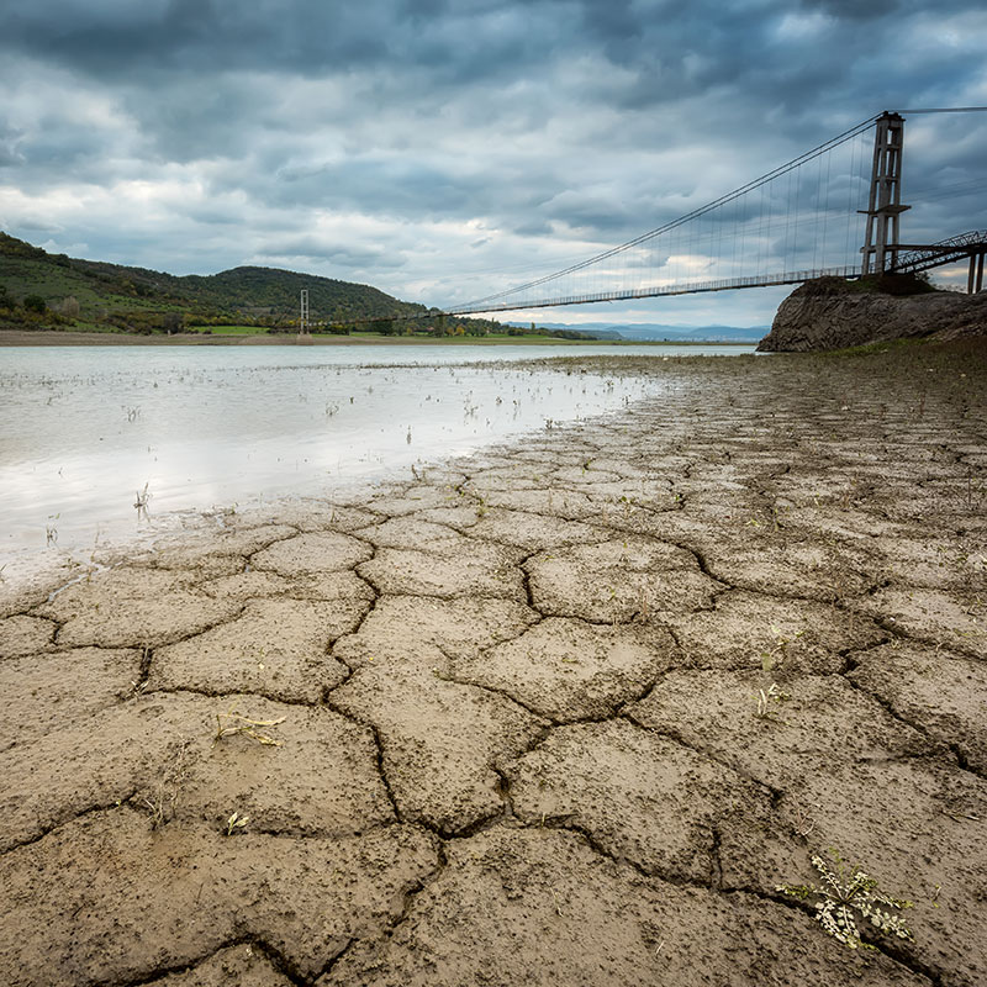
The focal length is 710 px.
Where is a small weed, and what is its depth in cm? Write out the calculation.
Pixel: (849, 902)
Edges: (776, 885), (911, 934)
Size in the image = sqrt((911 - 776)**2 + (934 - 885)**2) = 144 px
Real size ~ 15.0 cm
Distance = focal length * real size / size in the image = 710 * 15.0 / 144 = 74.0 cm
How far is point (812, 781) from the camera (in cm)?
92.8
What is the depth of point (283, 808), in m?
0.878
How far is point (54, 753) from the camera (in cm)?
96.5
